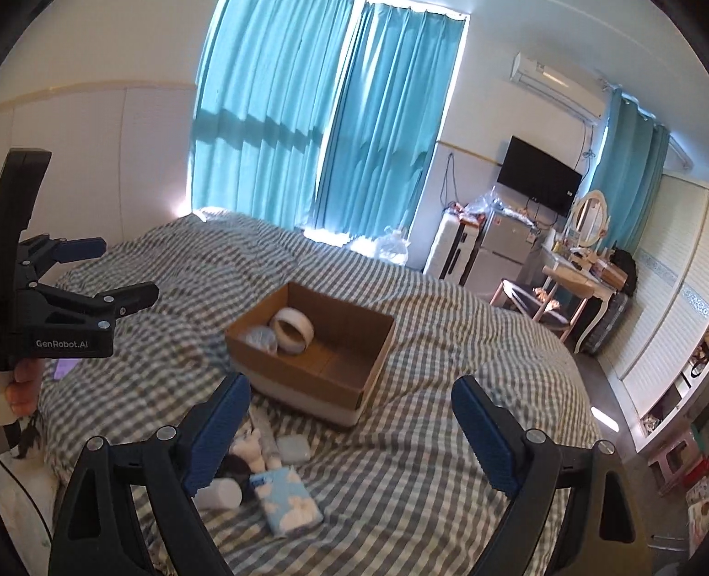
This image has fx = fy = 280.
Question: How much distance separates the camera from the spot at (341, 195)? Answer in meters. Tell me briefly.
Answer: Somewhere near 2.545m.

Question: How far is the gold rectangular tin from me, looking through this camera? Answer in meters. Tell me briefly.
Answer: I can't answer that: there isn't a gold rectangular tin in the photo.

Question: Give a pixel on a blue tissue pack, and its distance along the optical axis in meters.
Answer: (288, 499), 0.218m

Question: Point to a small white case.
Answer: (292, 449)

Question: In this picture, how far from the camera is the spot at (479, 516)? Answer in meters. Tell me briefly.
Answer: Maybe 0.218m.

